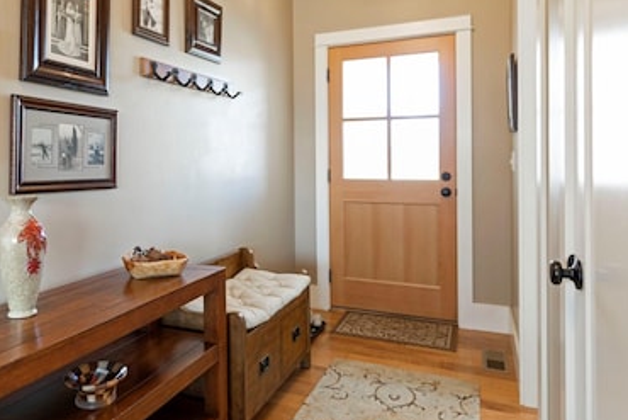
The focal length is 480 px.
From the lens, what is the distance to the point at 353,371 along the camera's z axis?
2835 millimetres

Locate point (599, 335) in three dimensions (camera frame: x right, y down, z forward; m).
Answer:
(0.58, 0.25, 1.14)

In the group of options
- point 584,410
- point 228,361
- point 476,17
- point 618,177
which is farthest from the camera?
point 476,17

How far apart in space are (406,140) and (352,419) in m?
2.02

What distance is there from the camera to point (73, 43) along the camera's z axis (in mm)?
1599

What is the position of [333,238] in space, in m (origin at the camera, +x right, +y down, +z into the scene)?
(0.13, 0.21, 3.89)

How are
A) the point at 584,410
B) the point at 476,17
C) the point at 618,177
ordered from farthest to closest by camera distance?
the point at 476,17
the point at 584,410
the point at 618,177

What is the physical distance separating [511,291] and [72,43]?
3042mm

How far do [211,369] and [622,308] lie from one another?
1377mm

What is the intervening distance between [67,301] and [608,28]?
155cm

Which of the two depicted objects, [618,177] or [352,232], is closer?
[618,177]

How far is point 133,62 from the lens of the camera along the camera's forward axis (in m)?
1.96

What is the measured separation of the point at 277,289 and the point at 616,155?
1830 mm

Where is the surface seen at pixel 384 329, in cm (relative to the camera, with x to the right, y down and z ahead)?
(45, 79, 354)

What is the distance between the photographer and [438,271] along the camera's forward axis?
12.1ft

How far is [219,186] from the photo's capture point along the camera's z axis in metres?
2.74

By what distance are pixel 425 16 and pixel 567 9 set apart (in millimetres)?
2409

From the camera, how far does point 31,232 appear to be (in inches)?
49.0

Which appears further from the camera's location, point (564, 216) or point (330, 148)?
point (330, 148)

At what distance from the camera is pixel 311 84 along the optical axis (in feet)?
12.5

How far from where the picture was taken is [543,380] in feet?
6.07

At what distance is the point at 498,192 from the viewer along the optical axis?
3.50 metres

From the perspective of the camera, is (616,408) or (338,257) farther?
(338,257)
